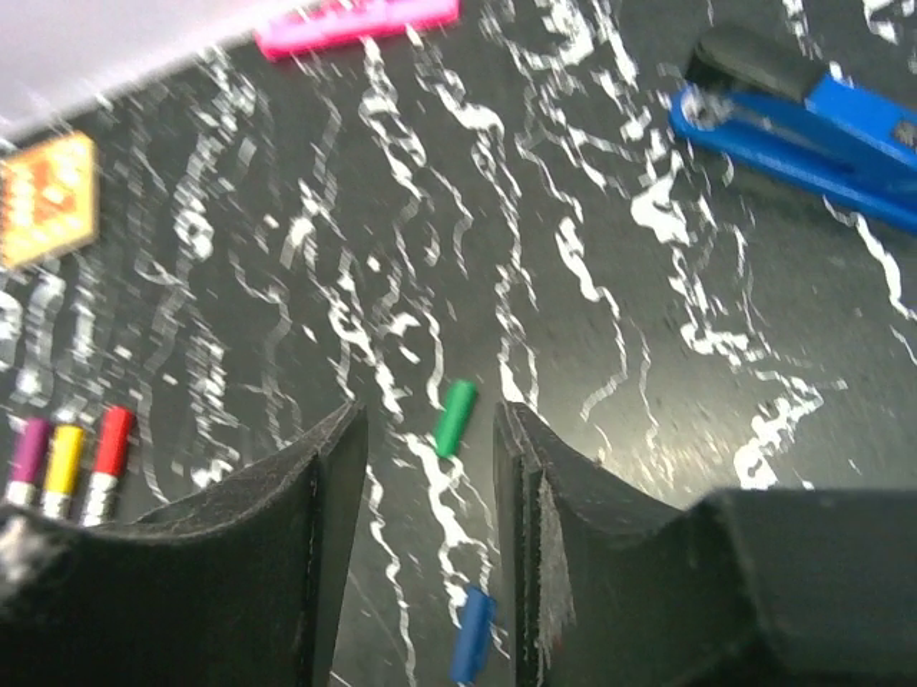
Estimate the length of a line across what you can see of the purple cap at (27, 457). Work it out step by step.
Real span ≈ 4.0 cm
Opposite edges: (20, 481), (40, 420)
Span in pixels = √((40 - 20)² + (481 - 420)²) = 64 px
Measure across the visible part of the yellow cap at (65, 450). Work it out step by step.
Real span ≈ 4.2 cm
Opposite edges: (58, 492), (70, 426)
Span in pixels = √((70 - 58)² + (492 - 426)²) = 67 px
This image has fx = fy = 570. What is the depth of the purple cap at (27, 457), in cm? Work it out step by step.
Distance = focal length · real span / span in pixels = 570 · 4.0 / 64 = 35.6 cm
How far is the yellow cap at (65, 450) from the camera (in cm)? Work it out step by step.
Distance = focal length · real span / span in pixels = 570 · 4.2 / 67 = 35.7 cm
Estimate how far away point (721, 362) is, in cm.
28.4
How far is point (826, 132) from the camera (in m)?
0.269
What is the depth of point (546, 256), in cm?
32.9
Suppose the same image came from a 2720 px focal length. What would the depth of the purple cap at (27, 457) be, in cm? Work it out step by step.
Distance = focal length · real span / span in pixels = 2720 · 4.0 / 64 = 170.0 cm
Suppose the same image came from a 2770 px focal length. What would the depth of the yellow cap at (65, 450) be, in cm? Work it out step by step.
Distance = focal length · real span / span in pixels = 2770 · 4.2 / 67 = 173.6 cm
